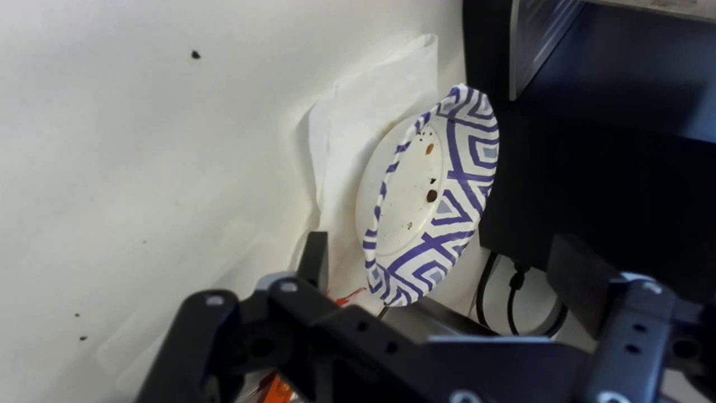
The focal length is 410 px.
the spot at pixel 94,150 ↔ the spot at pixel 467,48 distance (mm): 263
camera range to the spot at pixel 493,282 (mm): 579
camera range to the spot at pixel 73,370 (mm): 154
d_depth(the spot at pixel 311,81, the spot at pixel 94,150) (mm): 65
